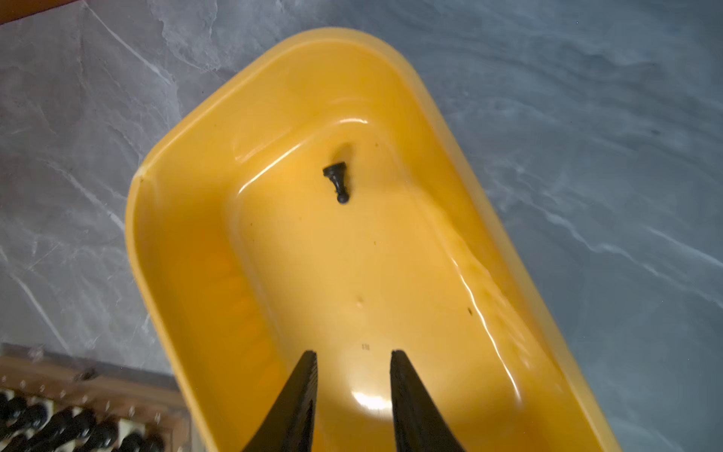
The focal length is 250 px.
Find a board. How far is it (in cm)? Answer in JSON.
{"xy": [70, 385], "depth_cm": 21.8}
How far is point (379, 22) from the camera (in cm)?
16.6
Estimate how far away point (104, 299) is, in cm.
22.6
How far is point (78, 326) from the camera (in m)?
0.234
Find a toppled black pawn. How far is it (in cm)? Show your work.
Location: (337, 181)
Edges: (332, 164), (349, 198)
Apparent size = sqrt((349 - 332)**2 + (198 - 164)**2) = 38 px
Actual size ~ 2.4 cm
Distance = focal length * actual size / apparent size = 250 * 2.4 / 38 = 15.8 cm
